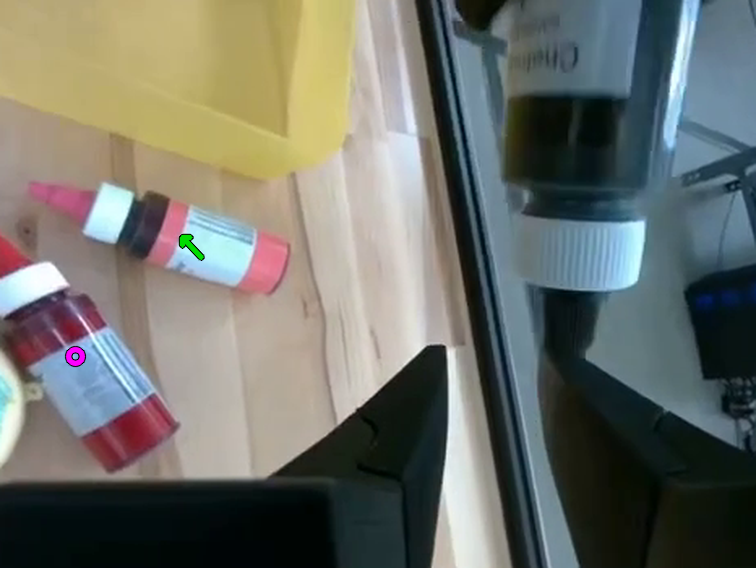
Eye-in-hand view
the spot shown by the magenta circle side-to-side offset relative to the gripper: 17 cm left
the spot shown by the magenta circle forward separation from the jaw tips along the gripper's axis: 10 cm
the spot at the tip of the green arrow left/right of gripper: left
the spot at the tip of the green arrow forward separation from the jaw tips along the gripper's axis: 16 cm
